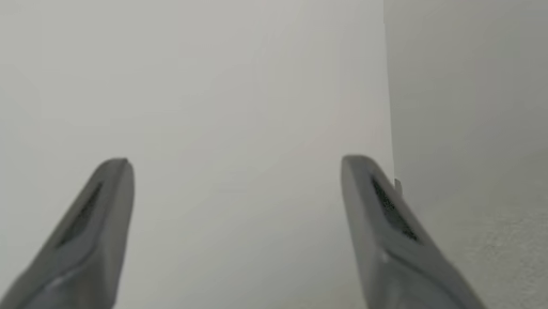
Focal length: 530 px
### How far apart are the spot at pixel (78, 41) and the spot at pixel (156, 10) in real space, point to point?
2.7 inches.

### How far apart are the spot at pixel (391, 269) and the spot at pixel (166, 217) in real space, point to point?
15.2 inches.

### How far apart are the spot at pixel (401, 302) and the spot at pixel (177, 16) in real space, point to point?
14.8 inches.

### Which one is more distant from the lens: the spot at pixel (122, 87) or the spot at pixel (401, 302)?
The spot at pixel (122, 87).

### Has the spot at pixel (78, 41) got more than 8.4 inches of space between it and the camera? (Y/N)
Y.

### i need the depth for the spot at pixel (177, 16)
16.4 inches.

